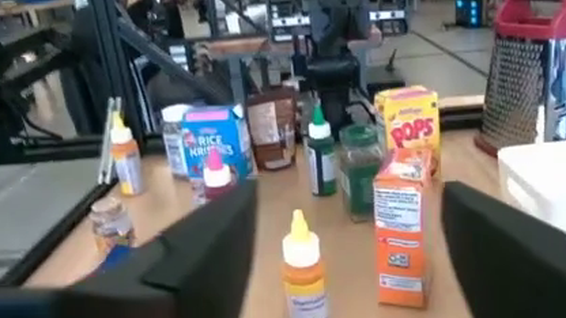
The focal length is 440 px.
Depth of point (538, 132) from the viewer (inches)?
23 in
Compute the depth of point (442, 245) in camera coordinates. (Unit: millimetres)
462 mm
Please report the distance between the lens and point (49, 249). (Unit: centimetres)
56 cm
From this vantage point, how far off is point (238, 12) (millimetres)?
2118 mm
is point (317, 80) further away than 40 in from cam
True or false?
false
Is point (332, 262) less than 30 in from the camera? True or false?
true
